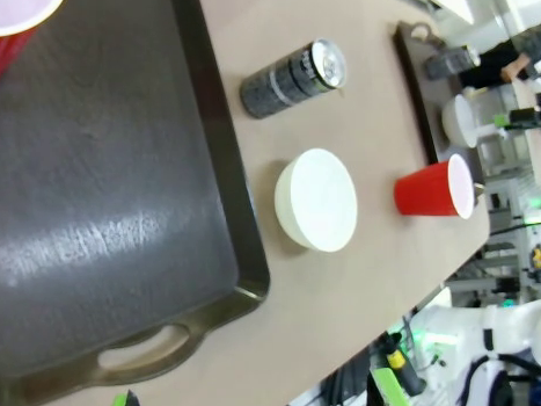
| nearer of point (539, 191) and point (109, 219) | point (109, 219) |
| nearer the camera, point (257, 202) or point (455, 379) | point (257, 202) |
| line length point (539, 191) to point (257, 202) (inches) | 94.4 |
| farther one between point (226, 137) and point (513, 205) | point (513, 205) |
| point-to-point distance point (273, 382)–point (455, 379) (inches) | 30.8 |
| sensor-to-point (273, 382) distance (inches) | 16.9 |
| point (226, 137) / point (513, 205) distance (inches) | 88.5 |
